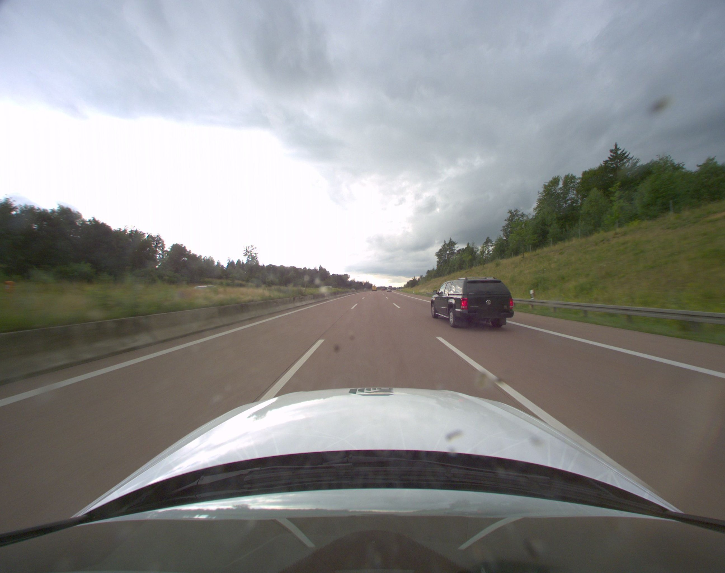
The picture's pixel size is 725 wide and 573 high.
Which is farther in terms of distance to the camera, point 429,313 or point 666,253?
point 666,253

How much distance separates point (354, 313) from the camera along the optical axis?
51.7ft

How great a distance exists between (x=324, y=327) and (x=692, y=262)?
1934 centimetres

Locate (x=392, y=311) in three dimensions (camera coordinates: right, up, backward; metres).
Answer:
(1.52, -1.64, -16.94)

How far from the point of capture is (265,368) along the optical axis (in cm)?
519

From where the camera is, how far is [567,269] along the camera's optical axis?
24.4 metres

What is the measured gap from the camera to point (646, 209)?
2981cm

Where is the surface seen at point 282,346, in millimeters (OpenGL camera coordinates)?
(-2198, -1584, -7039)

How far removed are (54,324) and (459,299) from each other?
10.5 metres

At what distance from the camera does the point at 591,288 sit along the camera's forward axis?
17998 millimetres

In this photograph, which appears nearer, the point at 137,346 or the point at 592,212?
the point at 137,346

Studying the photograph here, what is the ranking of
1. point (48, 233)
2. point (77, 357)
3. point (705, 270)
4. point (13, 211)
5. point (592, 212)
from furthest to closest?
point (592, 212), point (48, 233), point (13, 211), point (705, 270), point (77, 357)

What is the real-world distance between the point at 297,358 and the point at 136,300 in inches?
212

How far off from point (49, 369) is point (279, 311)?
12.7 meters

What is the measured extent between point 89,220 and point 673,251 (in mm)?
66068

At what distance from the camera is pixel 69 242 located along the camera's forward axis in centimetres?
3700

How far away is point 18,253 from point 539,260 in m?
62.6

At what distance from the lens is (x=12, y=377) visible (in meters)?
4.57

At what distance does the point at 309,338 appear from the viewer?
8215 mm

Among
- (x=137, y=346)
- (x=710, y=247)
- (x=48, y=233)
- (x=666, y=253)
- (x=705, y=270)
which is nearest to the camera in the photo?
(x=137, y=346)

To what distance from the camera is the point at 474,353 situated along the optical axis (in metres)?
6.17

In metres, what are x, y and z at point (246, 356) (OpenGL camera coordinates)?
(-2.72, -1.59, -6.07)

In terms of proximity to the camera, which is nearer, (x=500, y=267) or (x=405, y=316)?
(x=405, y=316)
